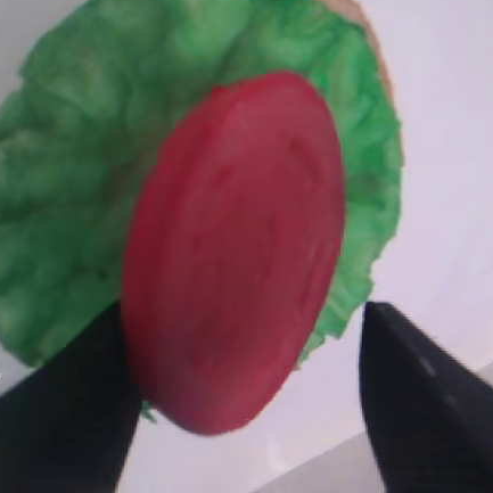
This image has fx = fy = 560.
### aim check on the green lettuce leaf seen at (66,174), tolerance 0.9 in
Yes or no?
No

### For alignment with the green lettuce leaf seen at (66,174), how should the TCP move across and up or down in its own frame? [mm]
42 to the left; 29 up

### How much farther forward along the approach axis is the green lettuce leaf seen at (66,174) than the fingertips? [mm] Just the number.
15

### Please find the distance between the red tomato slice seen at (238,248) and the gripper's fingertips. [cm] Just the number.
2.0

